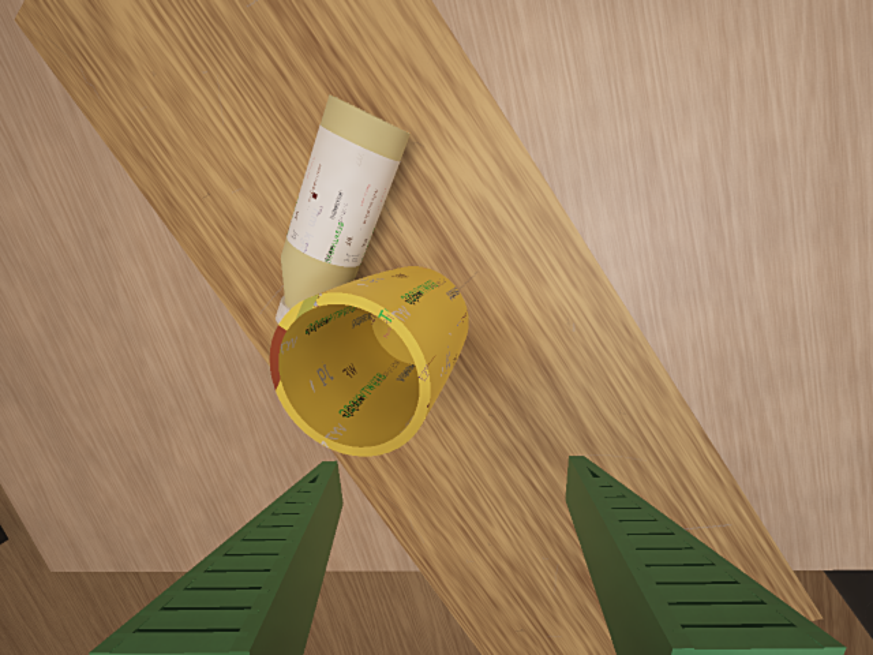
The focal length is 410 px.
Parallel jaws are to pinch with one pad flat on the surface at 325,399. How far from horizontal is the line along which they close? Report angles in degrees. 1°
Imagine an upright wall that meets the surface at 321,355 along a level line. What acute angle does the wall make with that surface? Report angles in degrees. 1°
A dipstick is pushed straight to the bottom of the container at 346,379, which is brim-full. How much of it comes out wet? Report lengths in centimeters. 9.3 cm
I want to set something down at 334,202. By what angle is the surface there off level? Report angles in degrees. 18°
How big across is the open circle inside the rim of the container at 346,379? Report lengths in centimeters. 6.6 cm
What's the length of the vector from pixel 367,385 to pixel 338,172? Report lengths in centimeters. 11.5 cm
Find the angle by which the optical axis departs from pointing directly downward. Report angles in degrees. 23°
